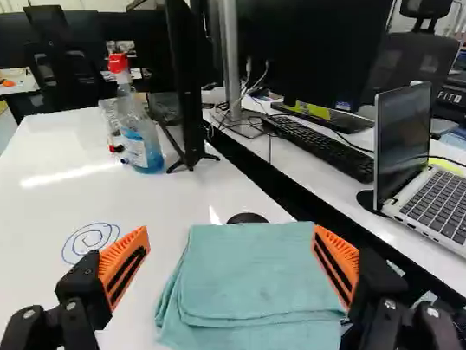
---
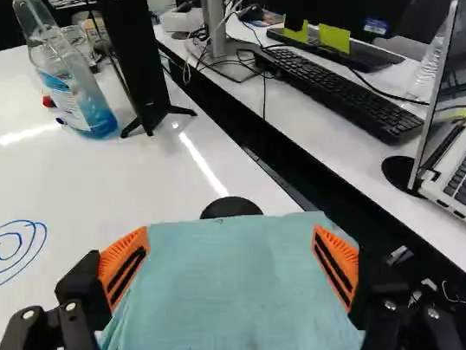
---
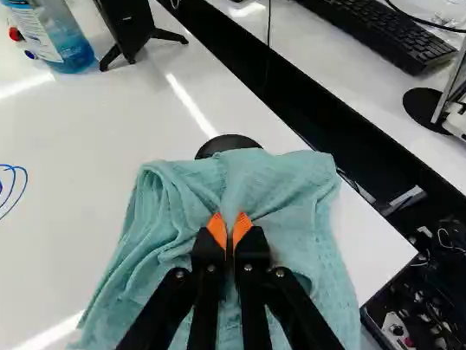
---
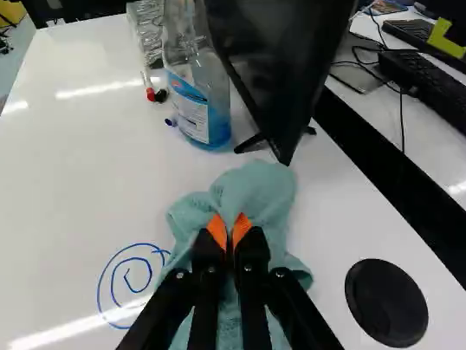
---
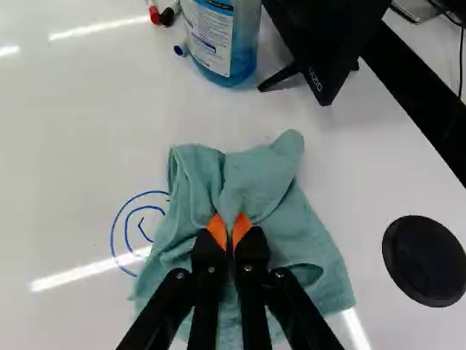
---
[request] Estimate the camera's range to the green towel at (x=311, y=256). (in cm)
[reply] ~18.0 cm
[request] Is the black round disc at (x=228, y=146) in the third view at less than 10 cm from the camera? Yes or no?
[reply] No
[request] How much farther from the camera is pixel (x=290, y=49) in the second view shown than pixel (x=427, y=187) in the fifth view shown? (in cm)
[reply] 45.1 cm
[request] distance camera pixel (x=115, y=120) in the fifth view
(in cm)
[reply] ~27.8 cm
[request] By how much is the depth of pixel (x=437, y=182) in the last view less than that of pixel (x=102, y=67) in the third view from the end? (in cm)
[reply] 8.8 cm
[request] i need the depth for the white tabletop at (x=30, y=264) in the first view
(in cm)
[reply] ~31.2 cm
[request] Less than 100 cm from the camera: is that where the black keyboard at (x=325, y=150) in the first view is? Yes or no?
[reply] Yes
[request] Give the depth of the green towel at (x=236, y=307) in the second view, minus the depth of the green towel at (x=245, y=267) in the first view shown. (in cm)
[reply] -11.0 cm
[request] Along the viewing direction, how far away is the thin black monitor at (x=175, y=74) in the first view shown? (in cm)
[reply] ~37.6 cm
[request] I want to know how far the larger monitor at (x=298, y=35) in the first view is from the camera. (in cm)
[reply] ~56.2 cm
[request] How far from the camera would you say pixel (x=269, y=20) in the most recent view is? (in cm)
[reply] ~37.2 cm
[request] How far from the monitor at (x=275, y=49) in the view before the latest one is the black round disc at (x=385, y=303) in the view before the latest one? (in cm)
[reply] ~30.4 cm
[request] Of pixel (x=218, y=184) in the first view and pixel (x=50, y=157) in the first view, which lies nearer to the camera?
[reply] Pixel (x=218, y=184) in the first view
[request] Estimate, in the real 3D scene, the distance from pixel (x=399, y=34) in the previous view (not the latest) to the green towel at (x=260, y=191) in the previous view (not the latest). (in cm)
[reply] ~74.0 cm
